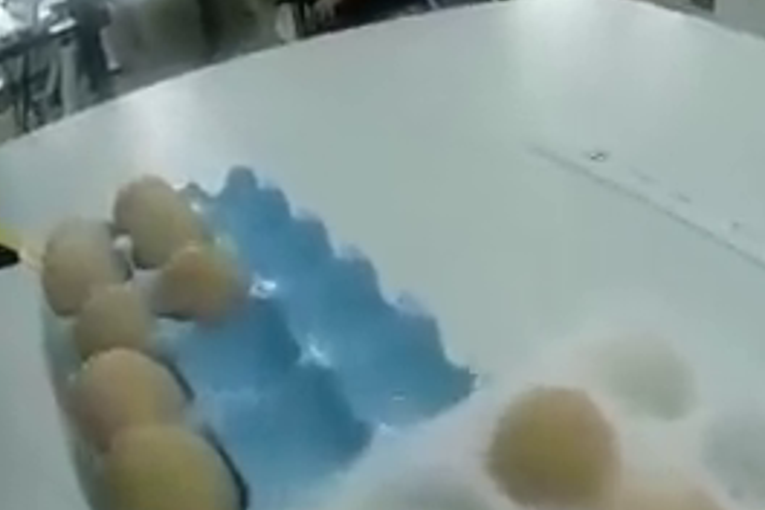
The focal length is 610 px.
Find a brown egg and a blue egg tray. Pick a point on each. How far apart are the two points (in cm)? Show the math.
Brown egg: at (554, 439), depth ≈ 18.5 cm
Blue egg tray: at (317, 366), depth ≈ 22.8 cm
Offset in the image plane ≈ 8.4 cm
Depth offset = 22.8 − 18.5 = 4.3 cm
Distance = √(offset in the image plane² + depth offset²) = √(8.4² + 4.3²) = 9.4 cm
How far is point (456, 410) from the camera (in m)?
0.21
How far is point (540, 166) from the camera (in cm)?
43.0
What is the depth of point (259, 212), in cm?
33.6
